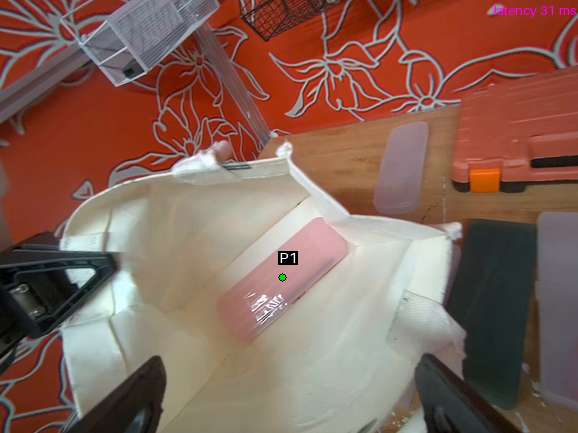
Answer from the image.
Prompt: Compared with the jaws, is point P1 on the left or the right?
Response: Left.

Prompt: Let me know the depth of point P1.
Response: 36.0 cm.

